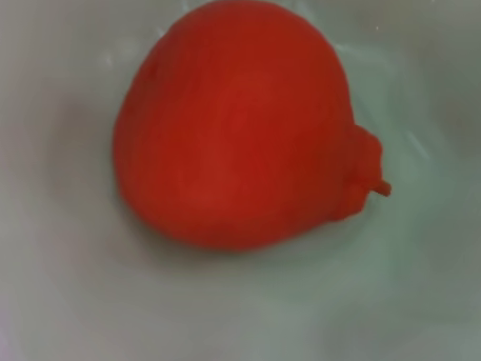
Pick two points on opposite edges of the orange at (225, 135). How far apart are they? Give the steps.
Physical size ≈ 8.0 cm
Endpoints: (117, 188), (345, 77)
Size in the image = sqrt((345 - 117)^2 + (188 - 77)^2) = 254 px
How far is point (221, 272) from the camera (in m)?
0.224
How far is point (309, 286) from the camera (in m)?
0.231
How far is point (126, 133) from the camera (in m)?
0.199
